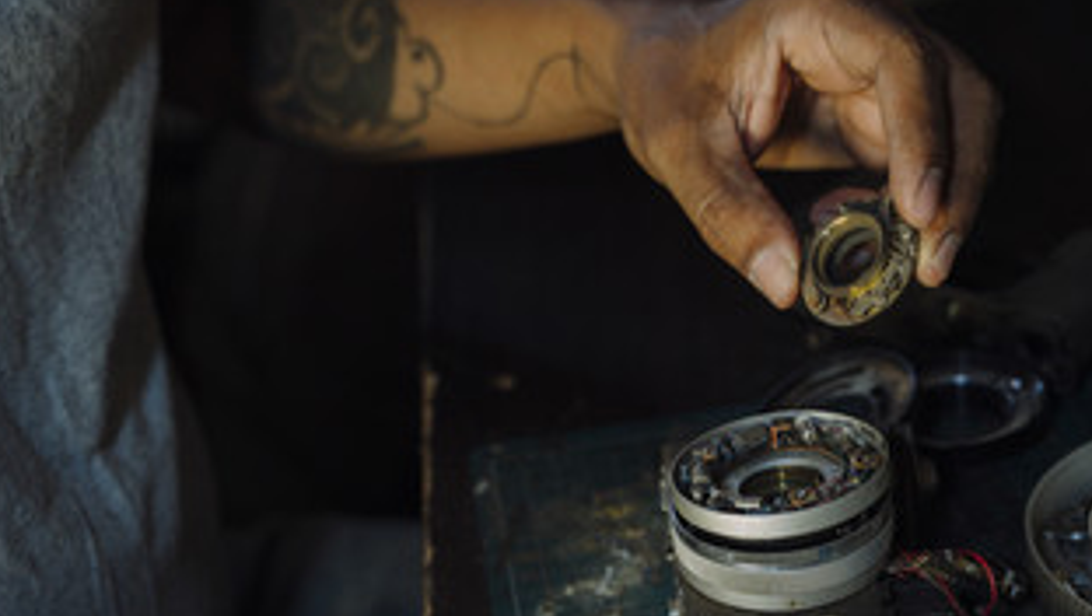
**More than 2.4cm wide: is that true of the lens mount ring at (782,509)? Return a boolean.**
True

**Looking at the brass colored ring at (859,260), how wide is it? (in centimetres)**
Roughly 3.8cm.

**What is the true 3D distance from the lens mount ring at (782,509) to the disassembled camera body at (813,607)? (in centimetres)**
Roughly 2.8cm.

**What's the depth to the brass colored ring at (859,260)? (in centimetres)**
Roughly 64.2cm.

